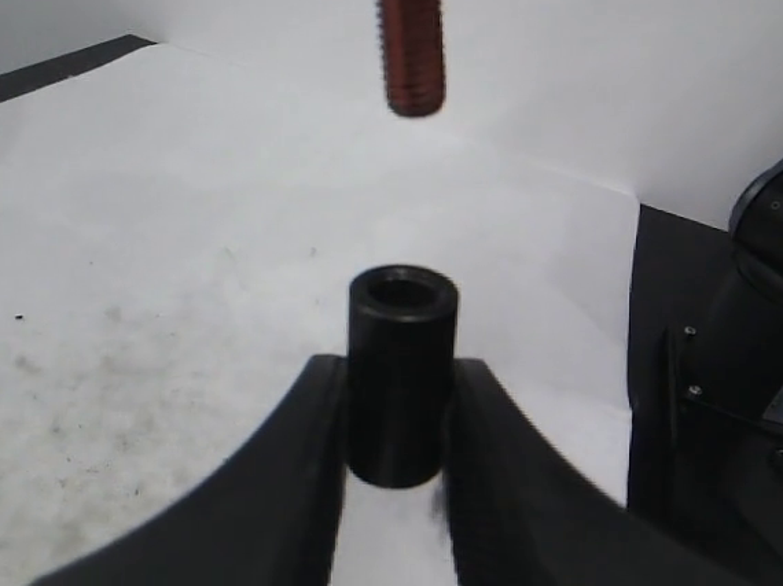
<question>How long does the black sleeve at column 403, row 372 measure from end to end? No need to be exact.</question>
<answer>Approximately 4 centimetres</answer>
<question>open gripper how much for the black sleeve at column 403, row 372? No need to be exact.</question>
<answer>Approximately 2 centimetres</answer>
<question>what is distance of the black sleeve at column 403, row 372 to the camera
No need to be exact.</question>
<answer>Approximately 11 centimetres</answer>
